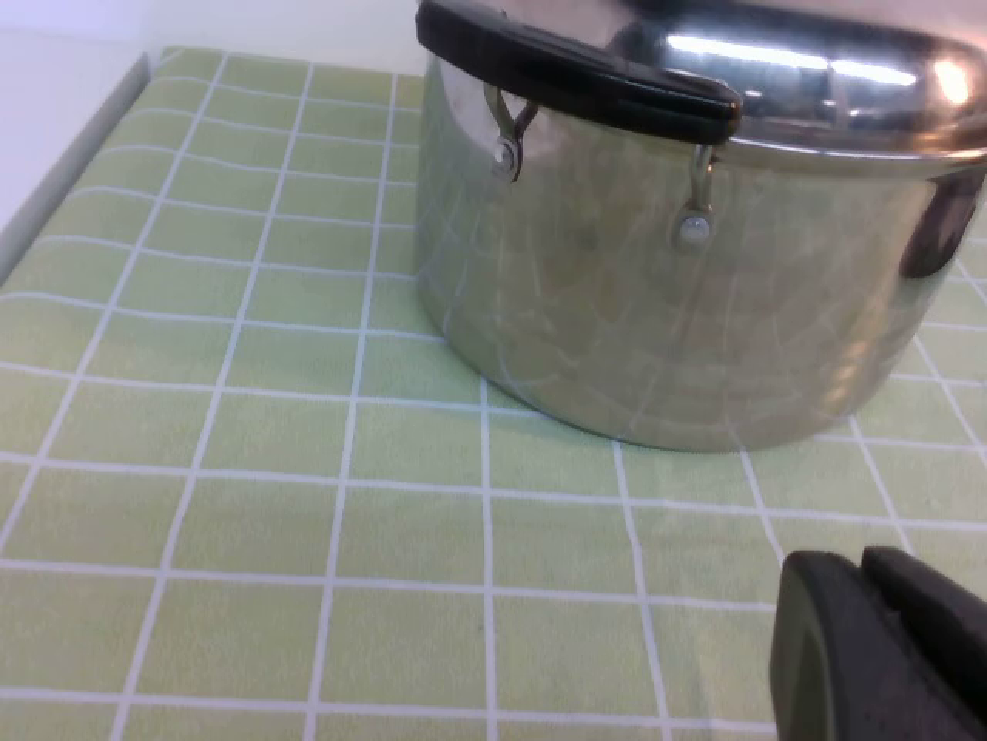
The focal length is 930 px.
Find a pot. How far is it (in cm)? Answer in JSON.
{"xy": [679, 324], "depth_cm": 29.9}
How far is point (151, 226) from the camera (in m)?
0.422
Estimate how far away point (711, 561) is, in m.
0.312
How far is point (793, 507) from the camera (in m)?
0.336
